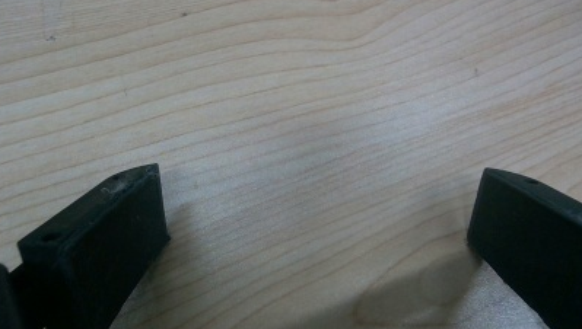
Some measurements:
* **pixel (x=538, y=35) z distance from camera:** 13 cm
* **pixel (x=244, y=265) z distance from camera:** 9 cm
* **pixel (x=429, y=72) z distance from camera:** 12 cm
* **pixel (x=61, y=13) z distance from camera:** 13 cm
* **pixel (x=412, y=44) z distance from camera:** 13 cm
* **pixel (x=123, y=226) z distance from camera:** 7 cm
